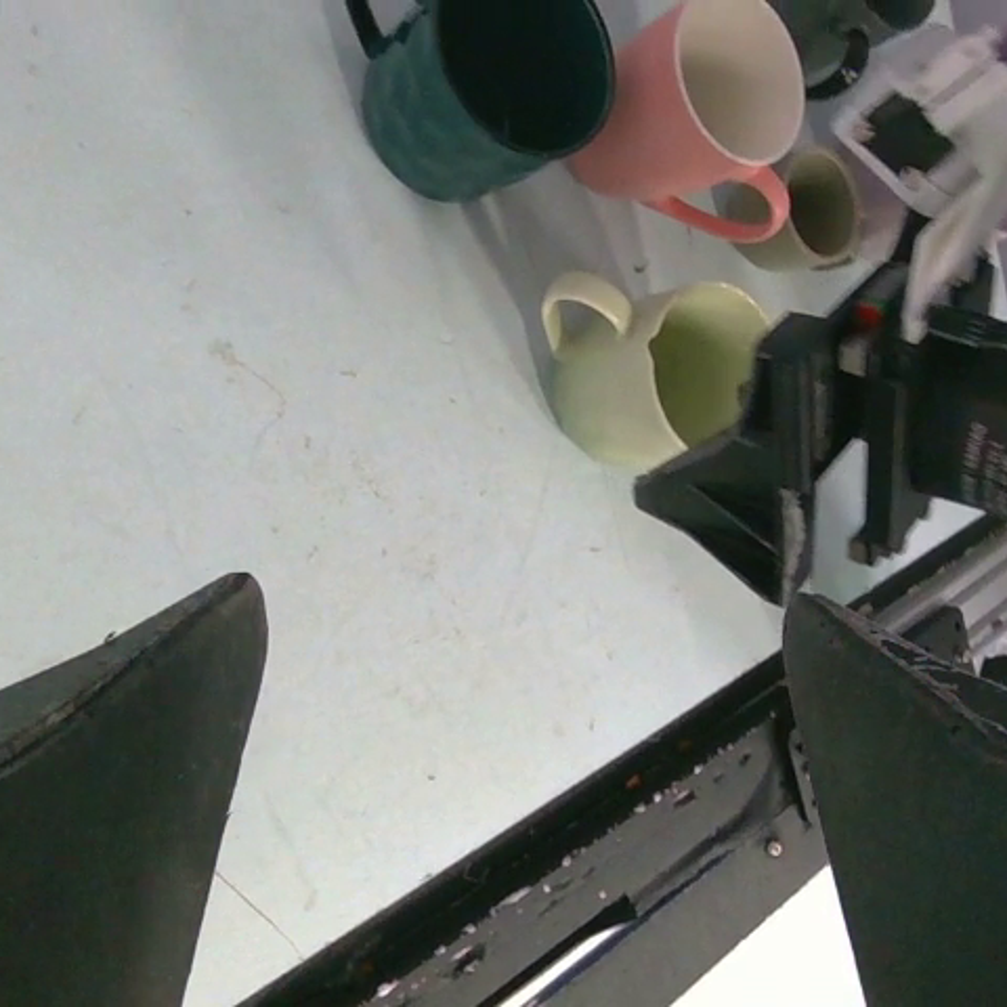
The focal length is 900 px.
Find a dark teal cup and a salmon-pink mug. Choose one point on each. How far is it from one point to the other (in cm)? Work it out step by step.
Dark teal cup: at (489, 82), depth ~ 43.4 cm
Salmon-pink mug: at (645, 147), depth ~ 42.4 cm
Gap in the image plane ~ 8.2 cm
Depth gap = 43.4 - 42.4 = 1.0 cm
Distance = sqrt(gap in the image plane**2 + depth gap**2) = sqrt(8.2**2 + 1.0**2) = 8.3 cm
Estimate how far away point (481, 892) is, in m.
0.463
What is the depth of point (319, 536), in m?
0.408
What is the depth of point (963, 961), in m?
0.088
